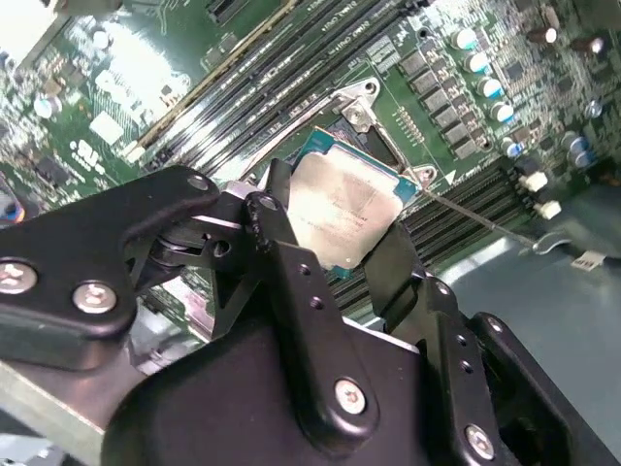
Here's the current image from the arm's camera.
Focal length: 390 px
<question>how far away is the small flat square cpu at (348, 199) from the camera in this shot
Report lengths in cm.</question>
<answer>Roughly 14.1 cm.</answer>
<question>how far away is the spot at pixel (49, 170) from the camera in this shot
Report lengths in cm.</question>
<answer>Roughly 20.6 cm.</answer>
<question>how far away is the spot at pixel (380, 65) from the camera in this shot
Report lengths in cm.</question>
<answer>Roughly 18.1 cm.</answer>
